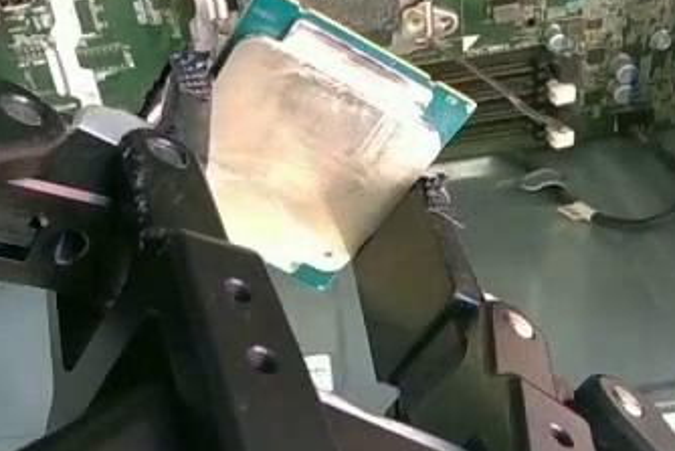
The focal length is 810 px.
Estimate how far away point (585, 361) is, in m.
0.249
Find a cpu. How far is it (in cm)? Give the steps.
Location: (324, 120)
Edges: (218, 56), (392, 204)
Size in pixels = sqrt((392 - 218)^2 + (204 - 56)^2) = 228 px
Actual size: about 4.3 cm
Distance = focal length * actual size / size in pixels = 810 * 4.3 / 228 = 15.3 cm
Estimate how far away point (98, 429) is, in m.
0.071
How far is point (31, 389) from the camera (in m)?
0.276
